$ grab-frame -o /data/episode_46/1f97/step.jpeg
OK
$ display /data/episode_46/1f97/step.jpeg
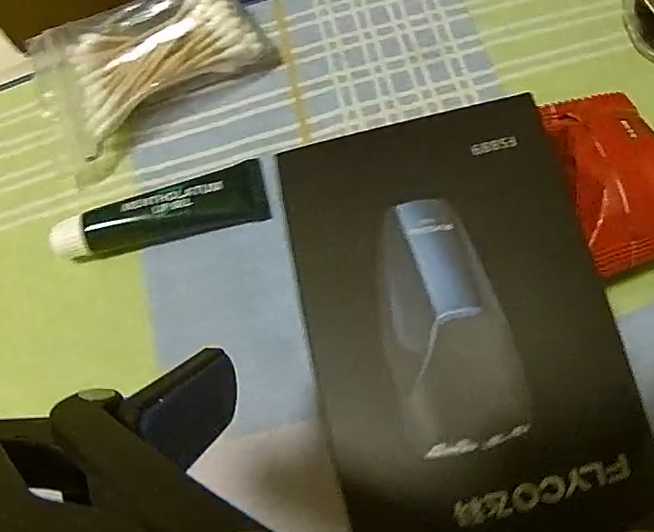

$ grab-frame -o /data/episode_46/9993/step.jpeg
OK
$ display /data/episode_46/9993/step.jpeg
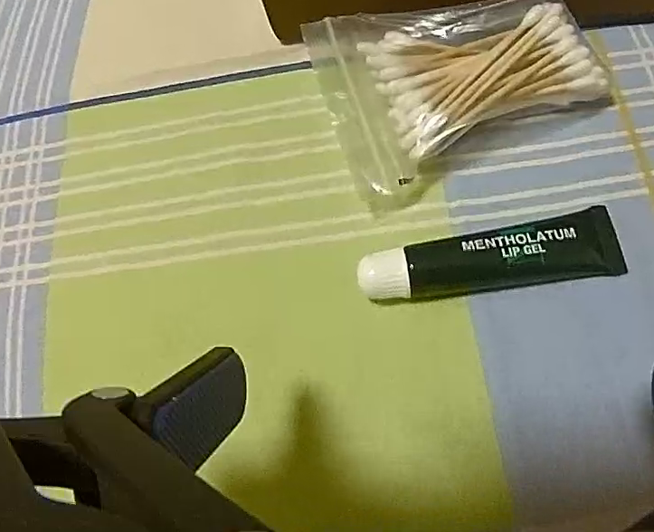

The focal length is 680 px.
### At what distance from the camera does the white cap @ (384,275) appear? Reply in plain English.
Depth: 7.7 inches.

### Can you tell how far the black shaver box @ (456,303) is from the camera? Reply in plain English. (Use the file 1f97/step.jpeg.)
The depth is 6.6 inches.

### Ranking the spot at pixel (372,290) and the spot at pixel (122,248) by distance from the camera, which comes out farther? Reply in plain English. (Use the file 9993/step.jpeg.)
The spot at pixel (122,248), I'd say.

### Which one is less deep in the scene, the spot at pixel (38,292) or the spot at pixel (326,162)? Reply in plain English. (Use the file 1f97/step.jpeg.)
The spot at pixel (326,162) is in front.

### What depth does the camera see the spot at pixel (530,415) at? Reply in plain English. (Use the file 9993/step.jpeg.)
Around 7.3 inches.

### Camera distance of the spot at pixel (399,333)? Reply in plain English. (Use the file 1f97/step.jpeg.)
The spot at pixel (399,333) sits about 6.7 inches away.

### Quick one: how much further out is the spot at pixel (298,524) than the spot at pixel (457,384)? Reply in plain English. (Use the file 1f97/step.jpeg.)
Close to 1.5 inches.

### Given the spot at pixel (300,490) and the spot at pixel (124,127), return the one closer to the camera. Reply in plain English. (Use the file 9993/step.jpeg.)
The spot at pixel (300,490) is the nearer one.

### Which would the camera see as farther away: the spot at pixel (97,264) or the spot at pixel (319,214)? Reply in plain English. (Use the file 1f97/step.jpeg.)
The spot at pixel (97,264) lies farther out.

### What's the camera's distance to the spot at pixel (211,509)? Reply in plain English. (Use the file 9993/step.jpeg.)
The depth is 2.9 inches.

